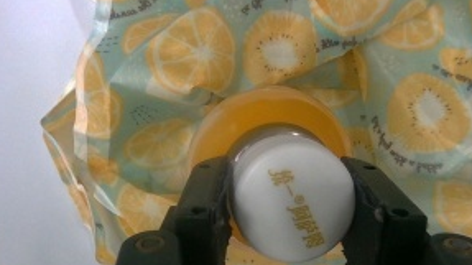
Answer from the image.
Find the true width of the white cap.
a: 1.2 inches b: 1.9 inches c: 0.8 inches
a
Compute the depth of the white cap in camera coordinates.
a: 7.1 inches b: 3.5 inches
b
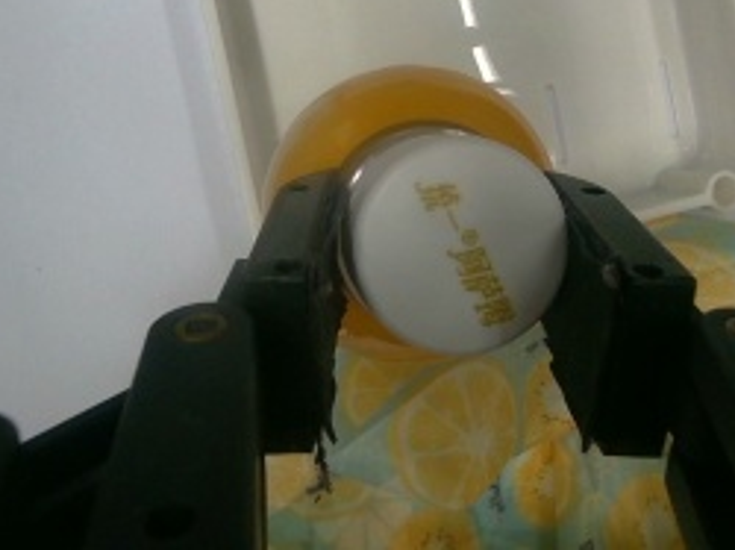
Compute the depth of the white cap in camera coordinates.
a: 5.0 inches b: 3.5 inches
b
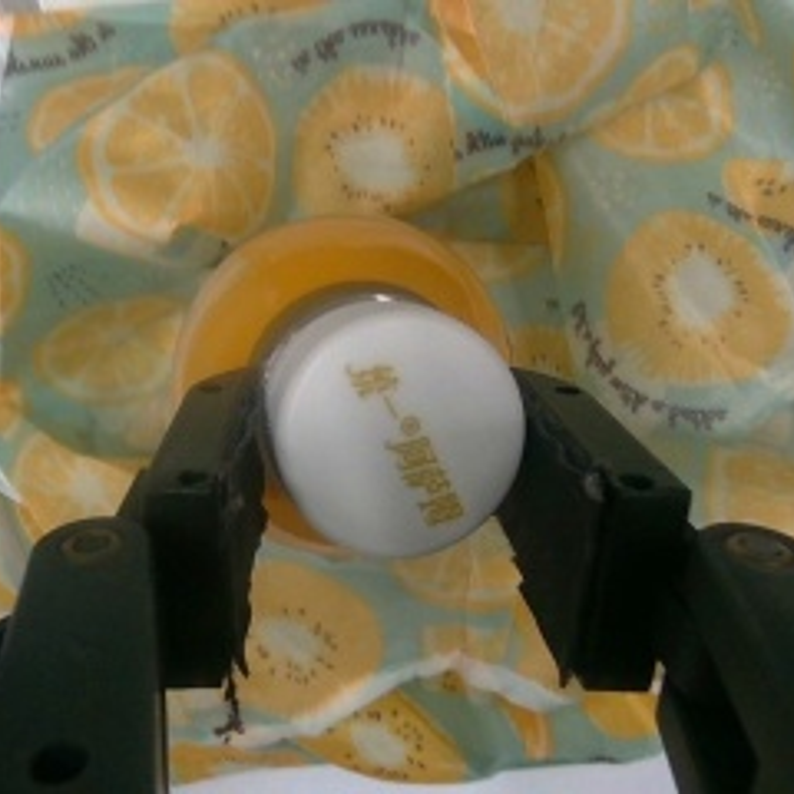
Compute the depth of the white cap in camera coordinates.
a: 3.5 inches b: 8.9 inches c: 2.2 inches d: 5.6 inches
a
